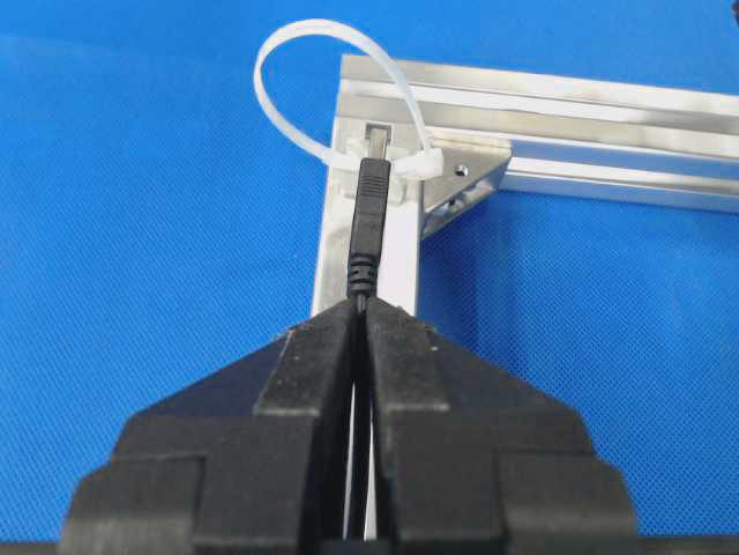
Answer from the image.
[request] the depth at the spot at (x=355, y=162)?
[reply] Looks like 20.8 centimetres.
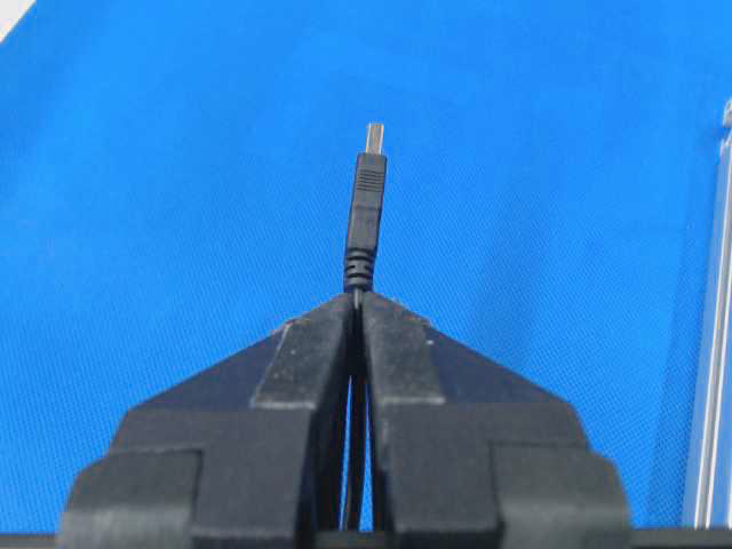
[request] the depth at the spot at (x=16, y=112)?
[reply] Looks like 29.0 centimetres.
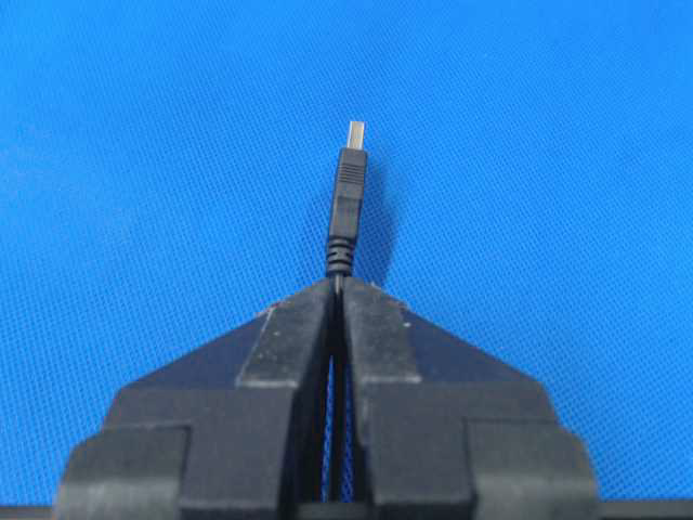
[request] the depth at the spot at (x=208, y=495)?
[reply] Looks like 7.7 centimetres.
